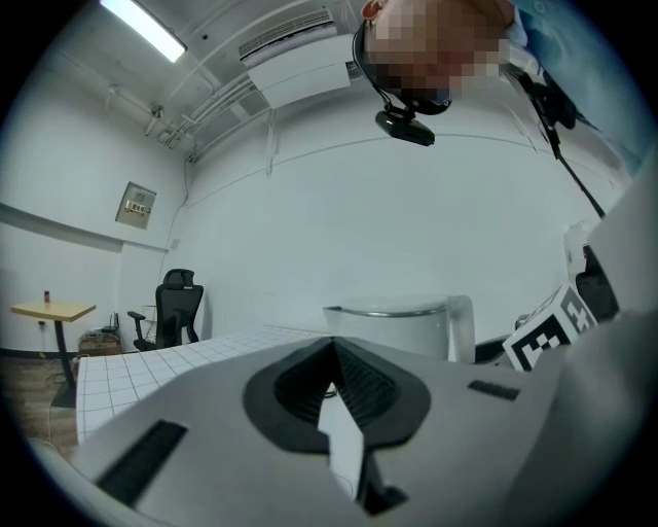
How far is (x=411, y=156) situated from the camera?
0.89 m

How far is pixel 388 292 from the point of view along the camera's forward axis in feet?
2.71

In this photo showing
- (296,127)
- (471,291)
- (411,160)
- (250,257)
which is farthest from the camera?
(296,127)

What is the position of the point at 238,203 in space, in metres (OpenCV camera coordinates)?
(-0.870, -0.555, 1.294)

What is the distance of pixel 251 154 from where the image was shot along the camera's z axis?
1.38 m

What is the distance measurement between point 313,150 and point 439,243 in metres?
1.18

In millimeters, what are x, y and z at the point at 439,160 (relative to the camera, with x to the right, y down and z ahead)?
(758, -706, 829)

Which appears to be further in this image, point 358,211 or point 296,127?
point 296,127

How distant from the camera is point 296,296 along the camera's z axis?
981 mm

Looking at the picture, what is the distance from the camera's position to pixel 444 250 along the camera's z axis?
76.4 cm

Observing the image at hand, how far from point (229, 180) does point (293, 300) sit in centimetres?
148.9

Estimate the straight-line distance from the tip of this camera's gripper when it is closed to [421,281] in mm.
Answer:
836

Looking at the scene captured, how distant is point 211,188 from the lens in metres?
1.52

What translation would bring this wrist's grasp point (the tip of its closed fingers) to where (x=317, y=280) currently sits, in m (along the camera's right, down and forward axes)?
(-0.088, 0.063, 0.847)

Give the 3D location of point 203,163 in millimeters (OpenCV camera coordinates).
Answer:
(-1977, -1540, 1770)

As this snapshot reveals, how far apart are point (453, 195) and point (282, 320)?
1.39 m

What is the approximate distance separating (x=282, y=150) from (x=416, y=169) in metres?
1.20

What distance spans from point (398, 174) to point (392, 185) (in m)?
0.10

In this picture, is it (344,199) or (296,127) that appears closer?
(344,199)

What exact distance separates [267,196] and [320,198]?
48.6 cm

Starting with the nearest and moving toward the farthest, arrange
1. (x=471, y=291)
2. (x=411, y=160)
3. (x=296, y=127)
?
(x=471, y=291) → (x=411, y=160) → (x=296, y=127)

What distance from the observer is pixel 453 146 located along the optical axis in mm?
804

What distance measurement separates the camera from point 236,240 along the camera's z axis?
47.97 inches

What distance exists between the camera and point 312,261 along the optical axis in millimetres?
985

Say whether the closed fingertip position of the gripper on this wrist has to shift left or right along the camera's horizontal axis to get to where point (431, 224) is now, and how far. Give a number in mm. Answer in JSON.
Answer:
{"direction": "right", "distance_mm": 584}

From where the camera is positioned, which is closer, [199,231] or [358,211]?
[358,211]

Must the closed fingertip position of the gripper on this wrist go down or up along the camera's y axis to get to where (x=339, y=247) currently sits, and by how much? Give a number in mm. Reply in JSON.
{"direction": "up", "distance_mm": 141}
